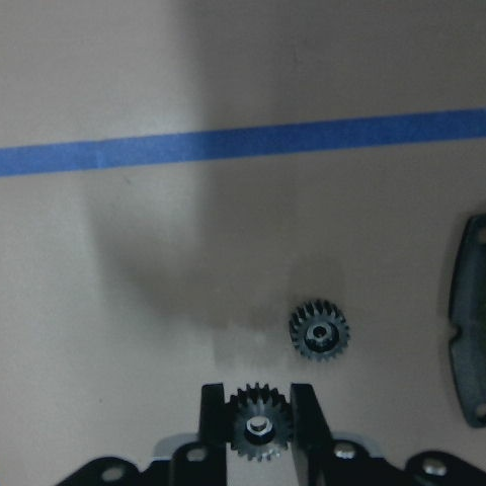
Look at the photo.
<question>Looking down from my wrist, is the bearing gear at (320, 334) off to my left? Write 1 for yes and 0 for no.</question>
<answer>0</answer>
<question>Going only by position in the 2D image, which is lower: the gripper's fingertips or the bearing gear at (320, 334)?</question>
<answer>In the 2D image, the gripper's fingertips appear lower than the bearing gear at (320, 334).</answer>
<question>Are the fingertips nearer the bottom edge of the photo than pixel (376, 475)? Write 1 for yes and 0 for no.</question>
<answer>0.</answer>
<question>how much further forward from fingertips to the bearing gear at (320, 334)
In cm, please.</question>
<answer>Close to 2.1 centimetres.</answer>
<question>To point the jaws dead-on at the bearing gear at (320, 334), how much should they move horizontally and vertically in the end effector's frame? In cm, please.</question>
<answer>Go 2.5 centimetres right and 2.1 centimetres up.</answer>
